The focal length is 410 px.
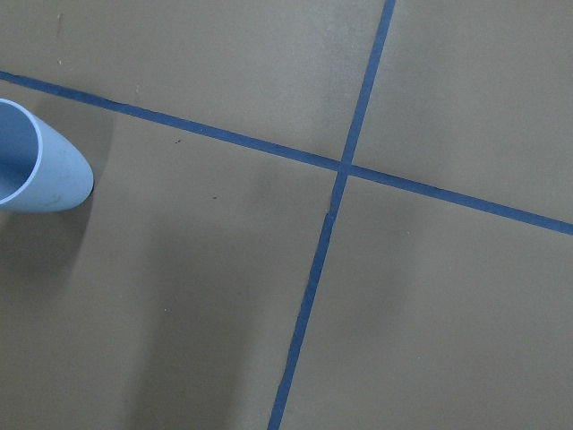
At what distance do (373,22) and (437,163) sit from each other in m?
0.153

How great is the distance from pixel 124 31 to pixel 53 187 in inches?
7.38

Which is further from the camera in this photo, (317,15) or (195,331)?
(317,15)

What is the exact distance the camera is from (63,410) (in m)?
0.371

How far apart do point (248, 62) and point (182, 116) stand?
84mm

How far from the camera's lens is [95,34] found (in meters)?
0.408

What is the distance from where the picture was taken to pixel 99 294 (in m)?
0.382

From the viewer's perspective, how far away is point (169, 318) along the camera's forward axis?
38.0 centimetres

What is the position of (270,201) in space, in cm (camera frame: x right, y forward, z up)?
(-1.6, 39.1, 1.2)

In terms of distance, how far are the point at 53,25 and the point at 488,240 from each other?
0.471 metres

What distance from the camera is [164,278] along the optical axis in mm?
383

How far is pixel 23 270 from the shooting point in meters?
0.384

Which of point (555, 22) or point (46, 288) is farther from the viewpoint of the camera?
point (555, 22)

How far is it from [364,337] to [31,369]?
30.4 centimetres

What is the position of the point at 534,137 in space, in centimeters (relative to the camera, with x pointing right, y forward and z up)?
(23.7, 39.6, 7.3)

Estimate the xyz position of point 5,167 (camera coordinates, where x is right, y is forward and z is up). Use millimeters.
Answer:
(-236, 346, 38)

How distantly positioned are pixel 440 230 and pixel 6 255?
406 millimetres

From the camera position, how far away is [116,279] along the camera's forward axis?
38.3cm

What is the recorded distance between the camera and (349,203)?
0.390 m

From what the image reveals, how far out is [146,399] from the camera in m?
0.372
